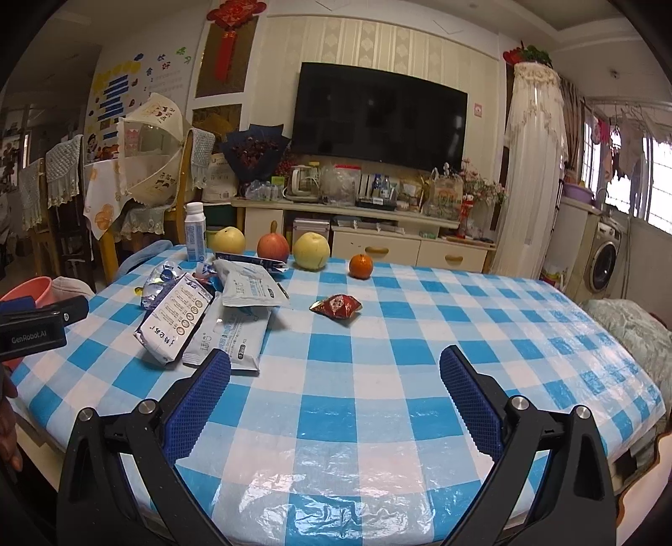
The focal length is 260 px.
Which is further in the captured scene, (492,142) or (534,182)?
(492,142)

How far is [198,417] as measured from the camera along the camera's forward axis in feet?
0.242

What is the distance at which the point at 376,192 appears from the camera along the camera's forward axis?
5.551ft

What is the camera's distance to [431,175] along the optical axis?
61.69 inches

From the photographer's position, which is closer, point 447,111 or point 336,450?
point 336,450

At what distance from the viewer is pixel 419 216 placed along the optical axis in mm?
1581

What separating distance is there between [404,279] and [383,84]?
1.586m

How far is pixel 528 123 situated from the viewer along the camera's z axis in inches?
46.98

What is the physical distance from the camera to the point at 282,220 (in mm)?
1514

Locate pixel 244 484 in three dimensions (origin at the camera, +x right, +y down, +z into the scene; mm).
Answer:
(-74, 164, 147)

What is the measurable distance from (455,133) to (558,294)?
1.466 metres

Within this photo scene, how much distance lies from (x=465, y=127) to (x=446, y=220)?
2.688ft

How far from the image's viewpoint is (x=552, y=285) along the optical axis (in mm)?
1601

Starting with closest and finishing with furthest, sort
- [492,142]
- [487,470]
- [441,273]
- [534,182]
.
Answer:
[487,470], [441,273], [534,182], [492,142]

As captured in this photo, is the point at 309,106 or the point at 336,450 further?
the point at 309,106

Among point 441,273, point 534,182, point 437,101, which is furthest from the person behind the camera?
point 437,101

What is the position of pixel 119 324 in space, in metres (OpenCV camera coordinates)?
(-0.337, 0.072, 0.288)

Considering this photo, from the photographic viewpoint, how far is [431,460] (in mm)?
182

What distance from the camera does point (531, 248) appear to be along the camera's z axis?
145.4 centimetres

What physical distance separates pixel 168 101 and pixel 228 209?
854 mm

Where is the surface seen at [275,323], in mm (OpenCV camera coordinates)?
(-91, 66, 367)

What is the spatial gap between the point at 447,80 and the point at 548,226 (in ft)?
4.351

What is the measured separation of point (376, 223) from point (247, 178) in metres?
0.868
